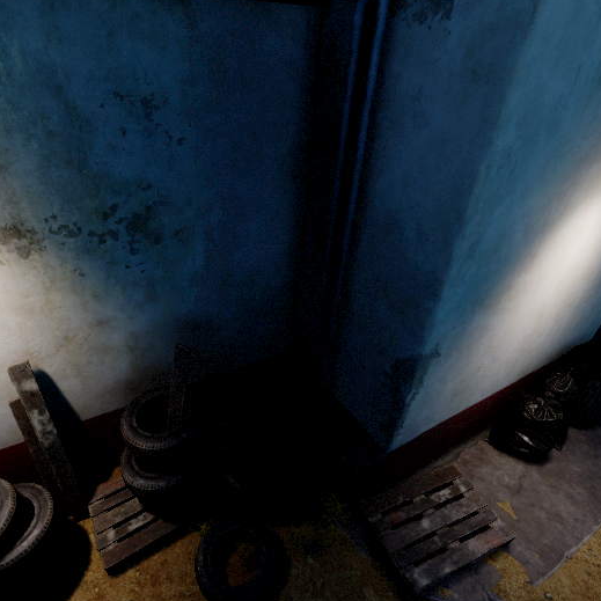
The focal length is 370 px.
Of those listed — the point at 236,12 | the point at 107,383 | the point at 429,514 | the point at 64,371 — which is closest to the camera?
the point at 236,12

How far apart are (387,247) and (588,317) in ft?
10.9

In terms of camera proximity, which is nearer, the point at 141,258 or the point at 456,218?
the point at 456,218

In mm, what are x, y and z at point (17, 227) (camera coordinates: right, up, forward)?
(-1856, 475, 2322)

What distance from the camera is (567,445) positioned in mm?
4627

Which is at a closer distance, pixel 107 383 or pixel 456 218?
pixel 456 218

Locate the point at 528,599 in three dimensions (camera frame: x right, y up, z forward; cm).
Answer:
(193, -255, 319)

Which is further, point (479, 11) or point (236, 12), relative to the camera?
point (236, 12)

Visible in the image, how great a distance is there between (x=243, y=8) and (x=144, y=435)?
3.13 metres

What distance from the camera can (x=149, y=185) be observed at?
8.74 ft

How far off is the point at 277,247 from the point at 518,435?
3469 mm

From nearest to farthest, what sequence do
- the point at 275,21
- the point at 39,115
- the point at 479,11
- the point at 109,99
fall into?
the point at 479,11, the point at 39,115, the point at 109,99, the point at 275,21

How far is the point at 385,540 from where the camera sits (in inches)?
132

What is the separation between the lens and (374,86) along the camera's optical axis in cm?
243

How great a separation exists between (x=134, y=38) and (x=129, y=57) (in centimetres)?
11

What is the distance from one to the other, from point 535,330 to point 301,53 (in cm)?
328

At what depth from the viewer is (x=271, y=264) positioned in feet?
12.0

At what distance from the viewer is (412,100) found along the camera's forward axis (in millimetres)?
2333

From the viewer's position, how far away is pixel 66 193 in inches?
94.2

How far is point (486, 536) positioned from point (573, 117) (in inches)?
136

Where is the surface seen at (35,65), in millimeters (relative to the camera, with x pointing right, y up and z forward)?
(-1485, 1307, 2027)

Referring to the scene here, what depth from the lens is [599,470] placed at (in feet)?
14.3

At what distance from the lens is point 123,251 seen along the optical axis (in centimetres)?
278
